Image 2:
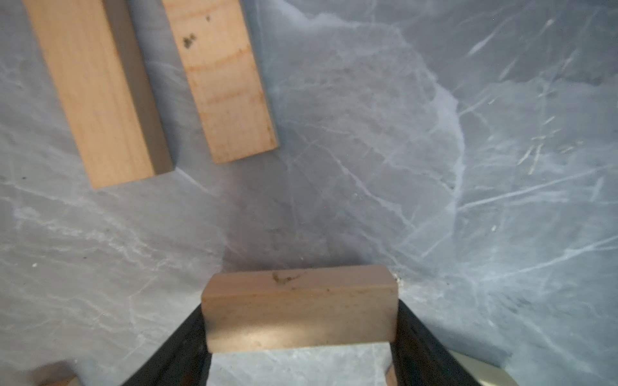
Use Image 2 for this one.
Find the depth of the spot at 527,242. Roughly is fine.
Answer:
11 centimeters
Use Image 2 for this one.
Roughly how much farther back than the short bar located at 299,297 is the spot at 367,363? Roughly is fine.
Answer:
4 centimeters
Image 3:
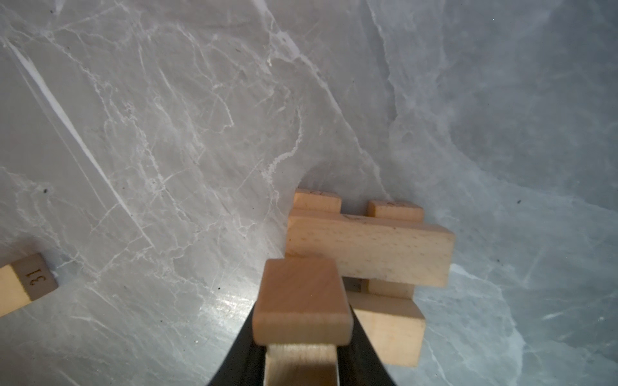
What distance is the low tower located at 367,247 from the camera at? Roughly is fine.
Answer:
10 centimeters
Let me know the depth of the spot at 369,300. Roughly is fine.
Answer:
11 centimeters
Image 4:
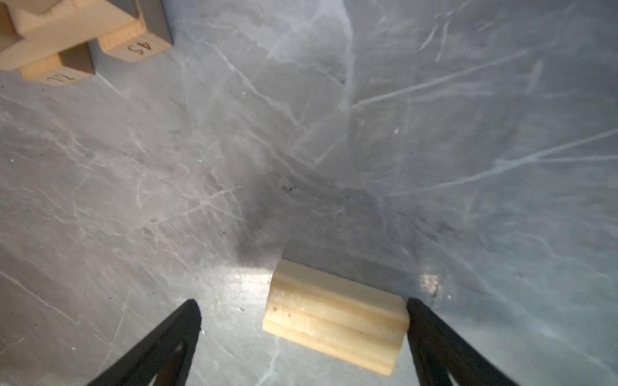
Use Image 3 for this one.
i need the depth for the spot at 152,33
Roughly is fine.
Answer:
12 centimeters
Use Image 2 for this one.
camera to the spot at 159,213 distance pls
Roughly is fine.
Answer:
10 centimeters
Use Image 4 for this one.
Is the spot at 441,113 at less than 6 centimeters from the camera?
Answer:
no
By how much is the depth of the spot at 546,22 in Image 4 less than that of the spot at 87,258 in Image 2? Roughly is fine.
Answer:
3 centimeters
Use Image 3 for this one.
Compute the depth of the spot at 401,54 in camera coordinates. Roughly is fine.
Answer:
11 centimeters
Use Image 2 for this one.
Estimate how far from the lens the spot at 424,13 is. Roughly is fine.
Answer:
9 centimeters
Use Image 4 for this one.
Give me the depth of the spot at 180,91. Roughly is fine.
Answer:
10 centimeters
